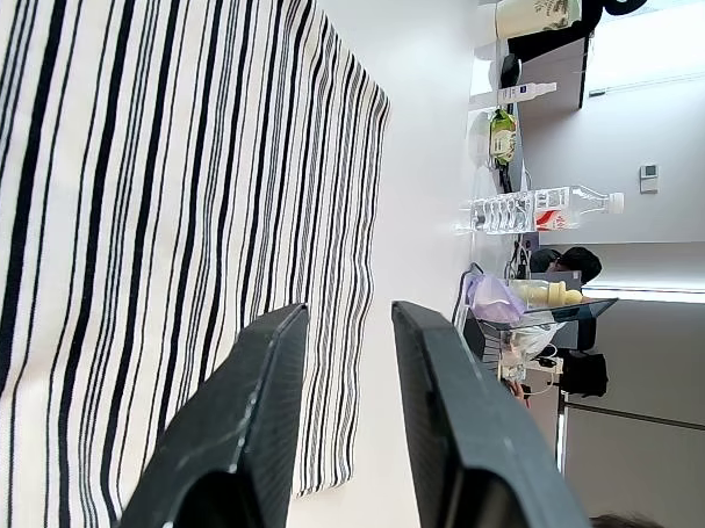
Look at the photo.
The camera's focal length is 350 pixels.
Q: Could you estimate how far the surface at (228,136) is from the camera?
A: approximately 17.4 cm
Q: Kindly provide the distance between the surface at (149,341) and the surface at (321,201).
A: approximately 13.9 cm
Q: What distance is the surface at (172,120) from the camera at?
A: approximately 15.1 cm
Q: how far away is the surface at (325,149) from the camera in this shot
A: approximately 24.7 cm
